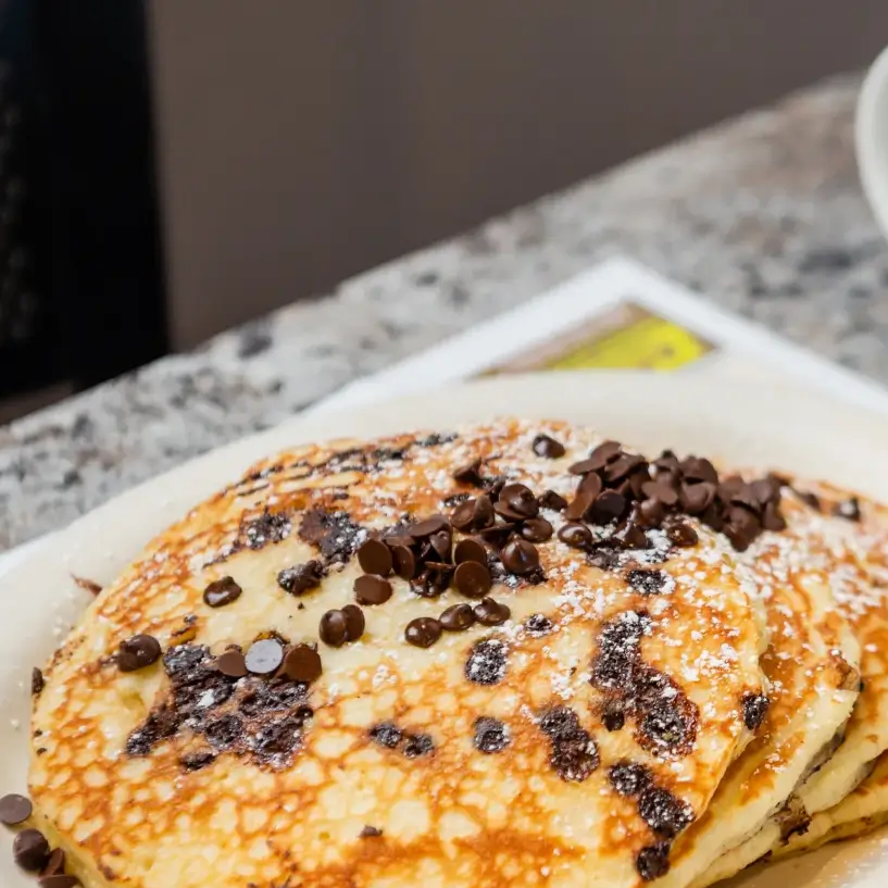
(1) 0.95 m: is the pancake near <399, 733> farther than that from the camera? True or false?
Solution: false
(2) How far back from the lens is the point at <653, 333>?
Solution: I'd estimate 0.675 m.
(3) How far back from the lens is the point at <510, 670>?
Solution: 0.465 m, roughly.
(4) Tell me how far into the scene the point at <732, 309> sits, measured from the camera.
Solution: Approximately 0.706 m.
